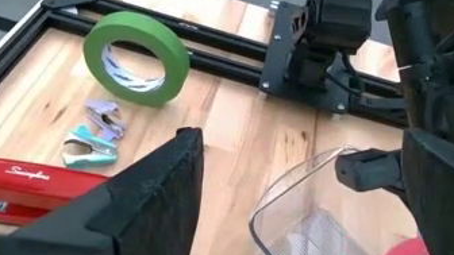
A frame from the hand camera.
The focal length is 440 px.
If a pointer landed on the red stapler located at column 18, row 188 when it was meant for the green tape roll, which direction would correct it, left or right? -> right
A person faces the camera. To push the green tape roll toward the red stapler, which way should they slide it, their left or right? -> right
